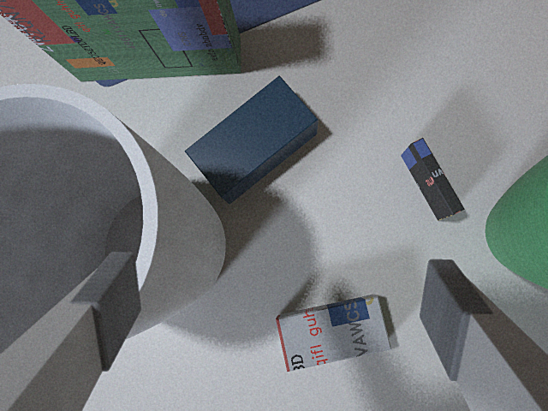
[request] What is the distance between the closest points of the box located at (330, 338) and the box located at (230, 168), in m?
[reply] 0.081 m
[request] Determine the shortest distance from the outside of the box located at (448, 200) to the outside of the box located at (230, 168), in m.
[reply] 0.059 m
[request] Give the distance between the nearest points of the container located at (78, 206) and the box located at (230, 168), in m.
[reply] 0.008 m
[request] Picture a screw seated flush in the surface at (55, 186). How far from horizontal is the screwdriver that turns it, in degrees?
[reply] 2 deg
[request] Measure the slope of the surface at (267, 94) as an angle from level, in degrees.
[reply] 0 deg
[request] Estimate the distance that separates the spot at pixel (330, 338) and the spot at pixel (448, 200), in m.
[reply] 0.108 m
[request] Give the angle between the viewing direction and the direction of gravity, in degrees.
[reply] 9 deg
